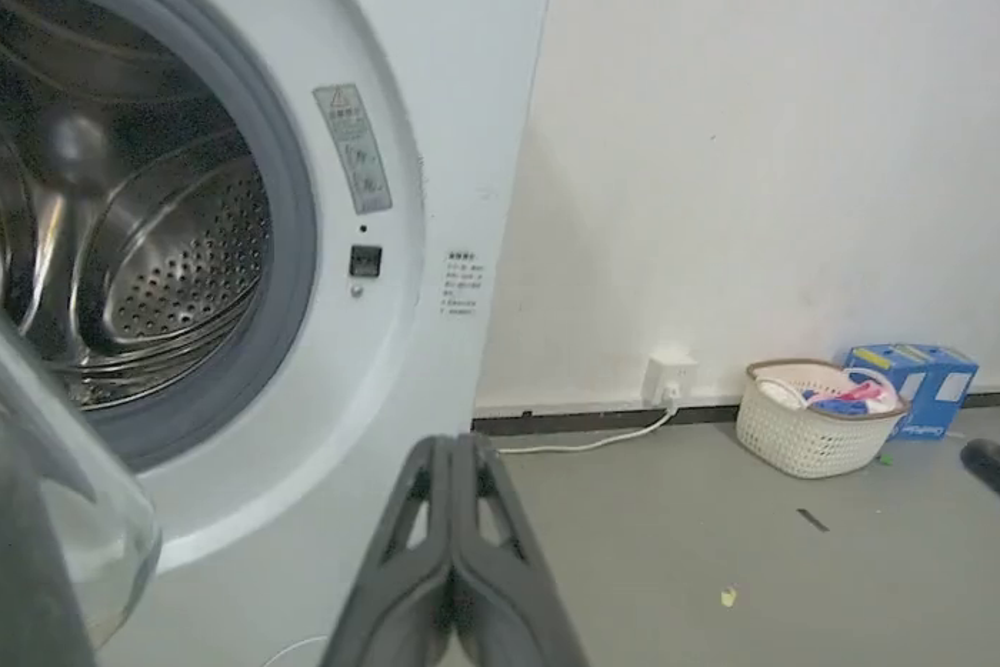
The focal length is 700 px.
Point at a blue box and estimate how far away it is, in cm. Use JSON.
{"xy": [929, 372], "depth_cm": 145.0}
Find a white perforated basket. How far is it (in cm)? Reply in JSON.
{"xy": [815, 443], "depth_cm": 127.9}
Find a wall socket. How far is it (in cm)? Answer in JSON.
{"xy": [669, 364], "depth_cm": 132.8}
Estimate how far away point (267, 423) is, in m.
0.514
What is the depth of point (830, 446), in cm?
127.5
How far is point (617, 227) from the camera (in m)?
1.169
